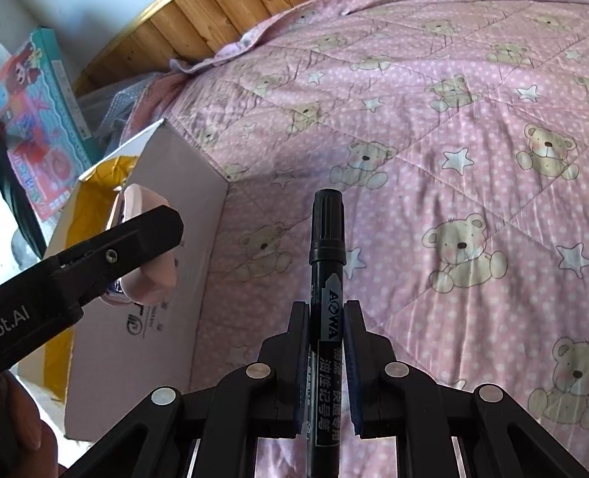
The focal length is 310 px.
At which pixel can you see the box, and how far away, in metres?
[196, 191], 0.322 metres

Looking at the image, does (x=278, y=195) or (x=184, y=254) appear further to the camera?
(x=278, y=195)

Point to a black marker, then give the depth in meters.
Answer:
(326, 299), 0.118 meters

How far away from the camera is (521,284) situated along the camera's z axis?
0.549 feet

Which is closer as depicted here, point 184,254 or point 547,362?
point 547,362

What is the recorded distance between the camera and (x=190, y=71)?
2.061 ft

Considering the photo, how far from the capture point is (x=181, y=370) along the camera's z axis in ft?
0.846

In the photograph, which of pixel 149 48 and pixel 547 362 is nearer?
pixel 547 362

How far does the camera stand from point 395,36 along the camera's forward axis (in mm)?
369

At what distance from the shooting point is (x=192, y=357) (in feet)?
0.901

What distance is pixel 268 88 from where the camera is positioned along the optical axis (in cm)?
43.6

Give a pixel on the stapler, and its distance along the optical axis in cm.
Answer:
(146, 244), 11.2 cm

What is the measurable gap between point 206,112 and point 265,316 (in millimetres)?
384

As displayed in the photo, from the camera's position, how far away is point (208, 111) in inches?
19.12

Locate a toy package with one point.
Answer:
(40, 114)

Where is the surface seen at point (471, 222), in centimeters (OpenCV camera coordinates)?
(13.4, -1.2, 20.7)

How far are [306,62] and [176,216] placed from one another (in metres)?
0.403

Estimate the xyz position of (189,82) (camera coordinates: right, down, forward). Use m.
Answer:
(-0.262, -0.373, 0.647)

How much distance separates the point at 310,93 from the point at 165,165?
0.710 ft

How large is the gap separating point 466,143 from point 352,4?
0.402 meters
